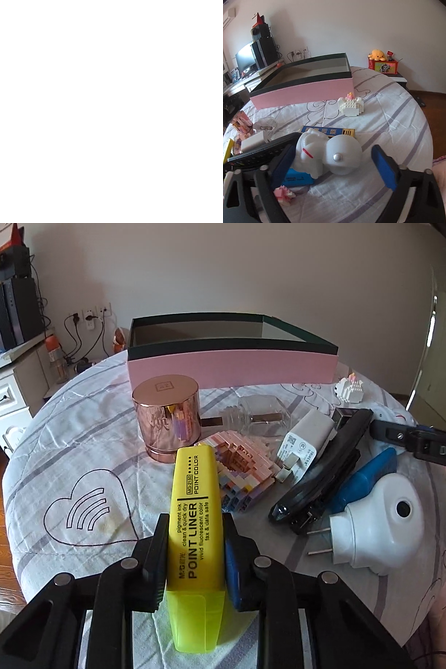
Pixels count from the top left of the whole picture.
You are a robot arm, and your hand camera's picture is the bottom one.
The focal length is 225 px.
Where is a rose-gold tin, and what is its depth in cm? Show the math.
Pixel: (168, 415)
Edge pixels: (138, 425), (199, 411)
Size in the image = √((199 − 138)² + (425 − 411)²) = 63 px
Real size ≈ 4.3 cm
Distance = focal length × real size / size in the image = 225 × 4.3 / 63 = 15.4 cm
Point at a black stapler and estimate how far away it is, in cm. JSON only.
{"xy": [322, 474], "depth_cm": 11.3}
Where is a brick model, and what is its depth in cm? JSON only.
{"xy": [242, 474], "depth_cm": 12.7}
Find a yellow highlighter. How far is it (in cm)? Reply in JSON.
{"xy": [196, 514], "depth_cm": 9.7}
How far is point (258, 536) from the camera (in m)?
0.12
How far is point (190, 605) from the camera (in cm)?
7.4
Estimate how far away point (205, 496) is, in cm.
10.2
